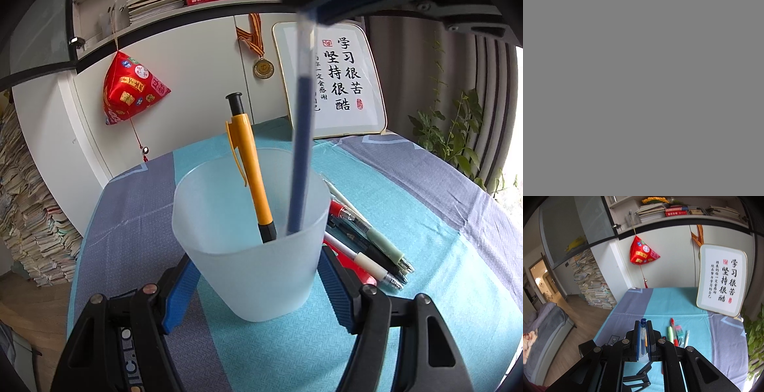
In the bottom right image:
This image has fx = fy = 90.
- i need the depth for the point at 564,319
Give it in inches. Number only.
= 39.1
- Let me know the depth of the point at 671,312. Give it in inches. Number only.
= 13.4
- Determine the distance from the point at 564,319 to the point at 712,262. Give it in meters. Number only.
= 1.645
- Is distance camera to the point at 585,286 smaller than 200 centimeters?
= yes
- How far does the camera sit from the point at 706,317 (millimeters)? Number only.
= 265
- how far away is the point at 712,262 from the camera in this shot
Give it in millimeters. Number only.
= 232
